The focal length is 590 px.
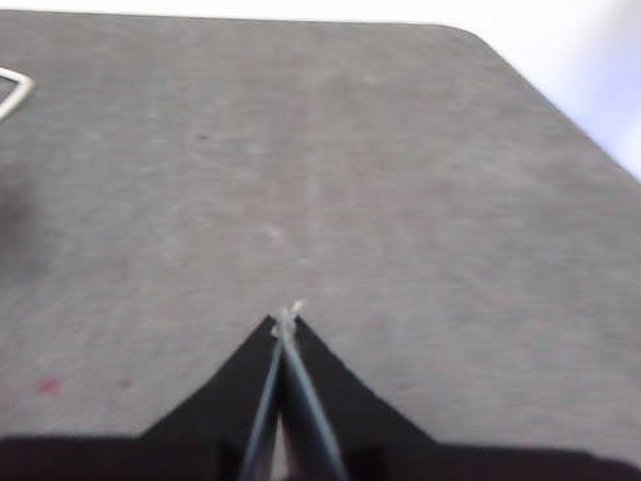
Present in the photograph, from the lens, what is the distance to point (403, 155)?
0.517 metres

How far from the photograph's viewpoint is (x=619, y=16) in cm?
81.8

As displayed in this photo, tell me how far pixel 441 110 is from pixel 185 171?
27.9 centimetres

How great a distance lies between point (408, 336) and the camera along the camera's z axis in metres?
0.356

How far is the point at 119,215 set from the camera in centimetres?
40.4

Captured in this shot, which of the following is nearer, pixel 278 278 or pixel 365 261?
pixel 278 278

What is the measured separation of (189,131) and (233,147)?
1.78 inches

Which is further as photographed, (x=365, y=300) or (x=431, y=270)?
(x=431, y=270)

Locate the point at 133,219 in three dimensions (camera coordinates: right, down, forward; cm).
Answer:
(-13.0, -1.4, 40.3)

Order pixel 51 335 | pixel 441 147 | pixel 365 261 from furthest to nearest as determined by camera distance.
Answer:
pixel 441 147, pixel 365 261, pixel 51 335

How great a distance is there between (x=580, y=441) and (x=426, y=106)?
37.1cm

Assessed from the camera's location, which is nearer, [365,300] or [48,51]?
[365,300]

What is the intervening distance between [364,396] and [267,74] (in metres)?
0.557

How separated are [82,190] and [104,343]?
0.479 feet

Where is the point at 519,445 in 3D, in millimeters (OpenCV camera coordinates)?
(101, 104, 311)

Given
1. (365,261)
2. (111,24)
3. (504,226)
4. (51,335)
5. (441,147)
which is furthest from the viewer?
(111,24)

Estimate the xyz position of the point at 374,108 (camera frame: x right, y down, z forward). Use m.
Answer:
(0.054, -0.131, 0.579)

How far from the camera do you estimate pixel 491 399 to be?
330 millimetres

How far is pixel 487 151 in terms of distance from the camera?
54.3 centimetres

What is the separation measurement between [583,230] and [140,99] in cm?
39.5

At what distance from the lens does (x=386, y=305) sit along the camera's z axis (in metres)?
0.374

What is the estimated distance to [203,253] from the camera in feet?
1.269

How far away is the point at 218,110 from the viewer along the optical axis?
0.537 m
